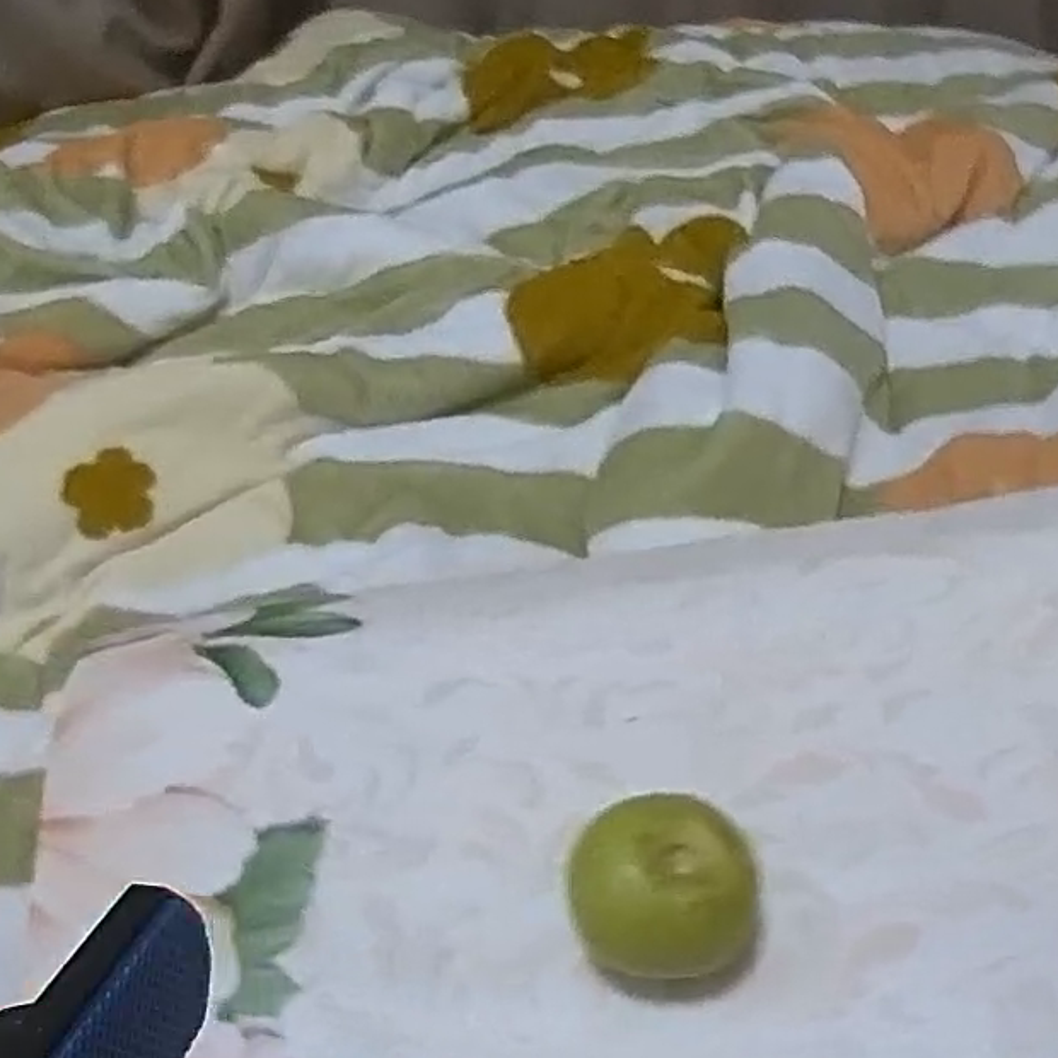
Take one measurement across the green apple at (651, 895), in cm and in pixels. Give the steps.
True size ≈ 5.0 cm
Endpoints: (568, 899), (760, 891)
Apparent size = √((760 − 568)² + (899 − 891)²) = 192 px
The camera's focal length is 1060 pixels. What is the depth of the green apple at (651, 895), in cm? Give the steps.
Distance from the camera = focal length × true size / apparent size = 1060 × 5.0 / 192 = 27.6 cm
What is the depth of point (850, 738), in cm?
33.7
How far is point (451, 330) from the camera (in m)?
0.731
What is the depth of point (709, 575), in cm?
38.3
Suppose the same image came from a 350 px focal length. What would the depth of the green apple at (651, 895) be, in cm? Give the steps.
Distance from the camera = focal length × true size / apparent size = 350 × 5.0 / 192 = 9.1 cm
